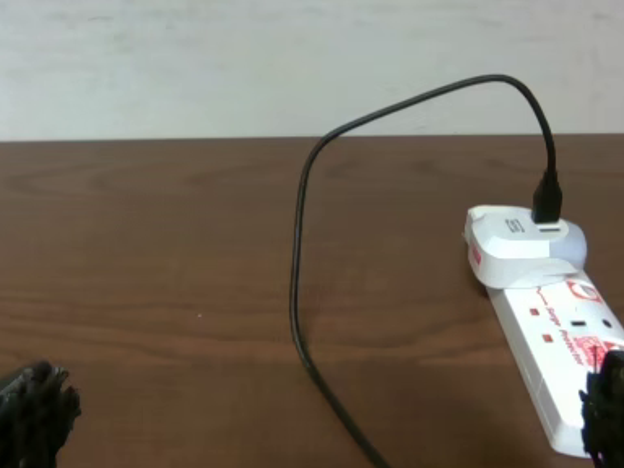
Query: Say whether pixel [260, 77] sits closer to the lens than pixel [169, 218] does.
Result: No
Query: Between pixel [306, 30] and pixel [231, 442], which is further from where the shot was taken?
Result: Pixel [306, 30]
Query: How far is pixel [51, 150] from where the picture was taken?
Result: Around 0.608 m
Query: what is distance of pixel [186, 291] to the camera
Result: Around 0.382 m
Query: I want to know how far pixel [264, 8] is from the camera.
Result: Around 0.537 m
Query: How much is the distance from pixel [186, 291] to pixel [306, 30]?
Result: Around 0.315 m
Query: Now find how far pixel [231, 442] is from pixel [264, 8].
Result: Around 0.429 m
